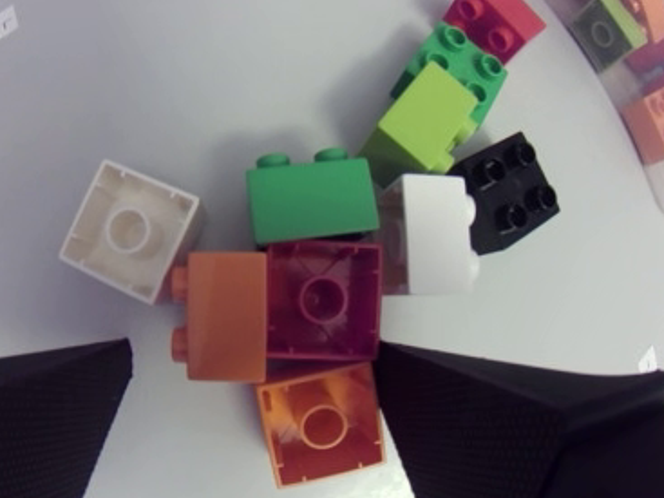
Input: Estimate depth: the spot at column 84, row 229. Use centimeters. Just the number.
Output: 10.5
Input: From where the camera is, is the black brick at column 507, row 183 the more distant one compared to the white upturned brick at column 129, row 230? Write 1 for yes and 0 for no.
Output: 1
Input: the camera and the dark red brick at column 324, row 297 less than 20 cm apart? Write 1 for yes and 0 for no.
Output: 1
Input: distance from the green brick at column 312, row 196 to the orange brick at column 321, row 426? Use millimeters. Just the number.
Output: 63
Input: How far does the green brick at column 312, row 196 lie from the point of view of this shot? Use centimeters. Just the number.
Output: 10.5
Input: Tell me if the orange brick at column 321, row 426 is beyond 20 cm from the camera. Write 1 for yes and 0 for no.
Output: 0
